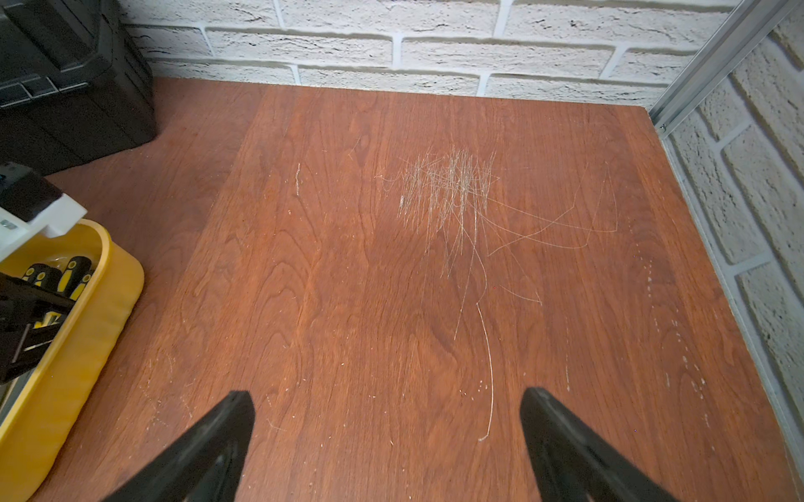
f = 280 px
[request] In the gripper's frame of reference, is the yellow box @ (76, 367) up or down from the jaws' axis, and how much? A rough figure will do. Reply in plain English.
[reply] Move 11 cm down.
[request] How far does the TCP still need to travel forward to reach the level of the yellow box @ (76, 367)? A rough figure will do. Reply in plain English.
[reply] Something like 11 cm.
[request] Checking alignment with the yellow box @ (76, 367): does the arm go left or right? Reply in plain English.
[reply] Left.
